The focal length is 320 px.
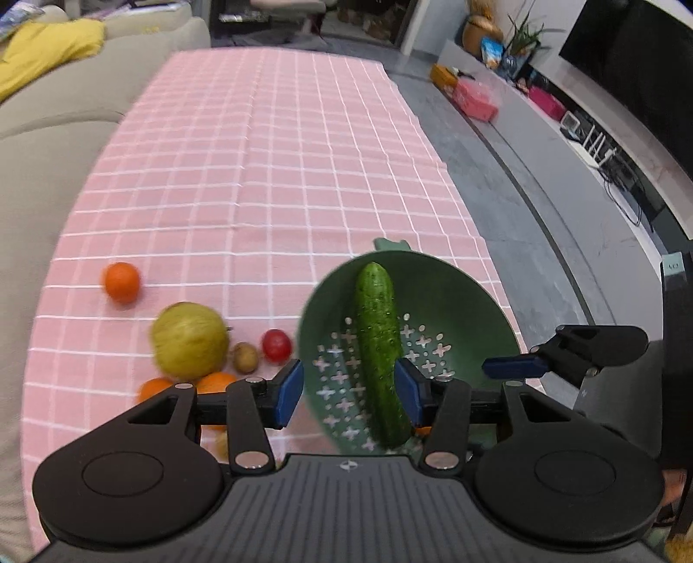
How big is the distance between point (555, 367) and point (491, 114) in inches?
80.79

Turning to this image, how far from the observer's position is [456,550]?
0.04m

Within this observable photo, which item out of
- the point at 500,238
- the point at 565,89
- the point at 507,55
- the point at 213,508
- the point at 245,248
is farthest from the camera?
the point at 507,55

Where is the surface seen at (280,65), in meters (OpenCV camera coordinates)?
(-0.167, -0.549, 0.642)

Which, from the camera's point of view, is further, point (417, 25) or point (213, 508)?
point (417, 25)

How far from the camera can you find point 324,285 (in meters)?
0.25

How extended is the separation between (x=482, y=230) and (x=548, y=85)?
4.677ft

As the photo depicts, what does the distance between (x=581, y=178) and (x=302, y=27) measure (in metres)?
1.98

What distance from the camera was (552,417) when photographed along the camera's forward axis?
7.3cm

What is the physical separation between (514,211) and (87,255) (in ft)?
4.74

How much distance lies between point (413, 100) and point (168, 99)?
158.0 cm

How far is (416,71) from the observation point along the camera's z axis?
6.650 feet

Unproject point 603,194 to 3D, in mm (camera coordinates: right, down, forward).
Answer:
(1164, -435, 1091)

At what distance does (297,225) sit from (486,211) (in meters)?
1.05

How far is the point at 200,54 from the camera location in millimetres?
631

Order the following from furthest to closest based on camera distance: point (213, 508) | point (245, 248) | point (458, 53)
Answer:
point (458, 53) → point (245, 248) → point (213, 508)

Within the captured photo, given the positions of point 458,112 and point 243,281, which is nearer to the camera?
point 243,281

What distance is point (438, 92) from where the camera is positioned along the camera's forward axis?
1.86 metres

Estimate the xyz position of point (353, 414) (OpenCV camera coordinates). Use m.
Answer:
(0.004, 0.109, 0.271)

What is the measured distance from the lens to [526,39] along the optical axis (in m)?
1.38

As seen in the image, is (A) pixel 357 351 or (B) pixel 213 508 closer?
(B) pixel 213 508

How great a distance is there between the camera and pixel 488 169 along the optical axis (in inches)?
54.82

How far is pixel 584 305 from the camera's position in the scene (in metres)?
1.06
